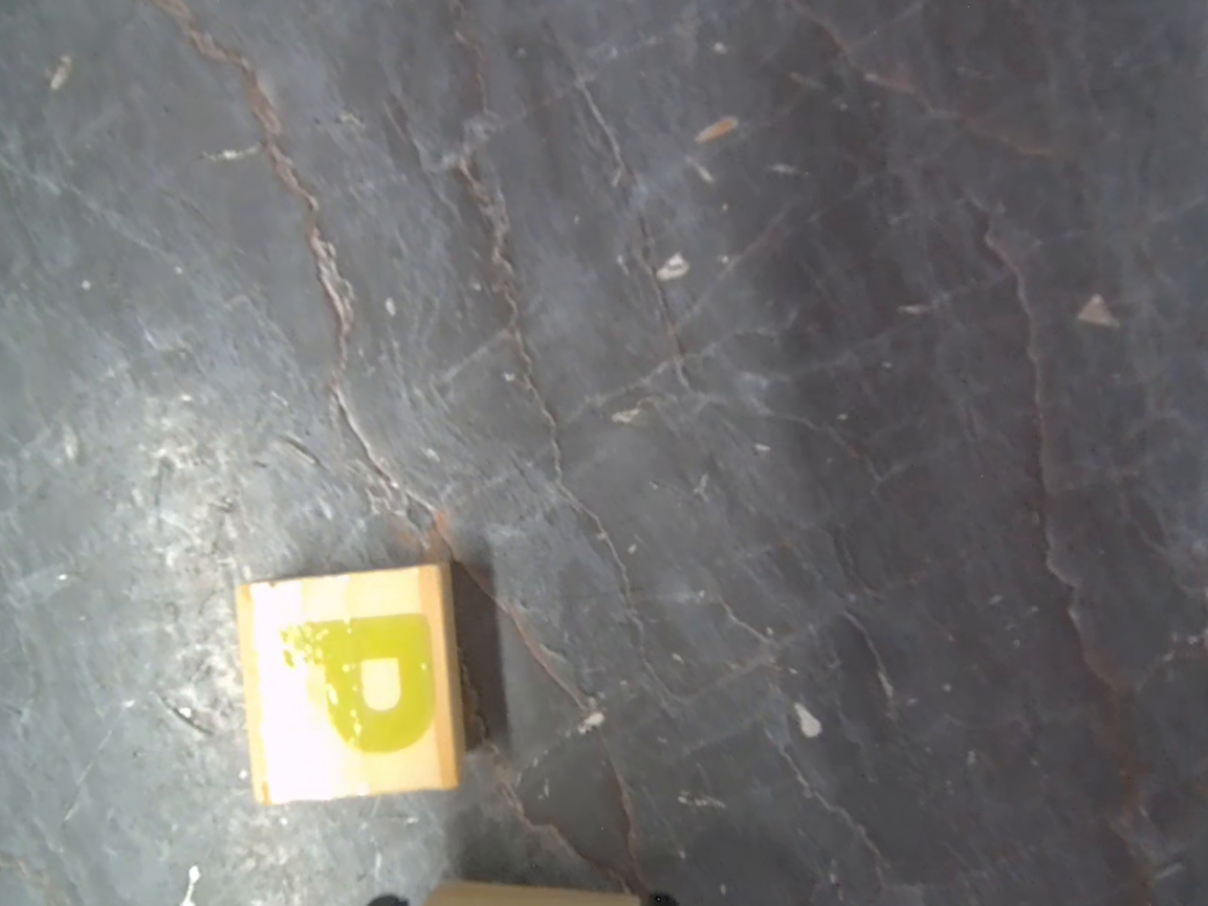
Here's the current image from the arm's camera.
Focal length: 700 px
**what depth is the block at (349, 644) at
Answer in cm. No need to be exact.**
about 10 cm

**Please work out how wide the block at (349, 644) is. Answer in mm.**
about 30 mm

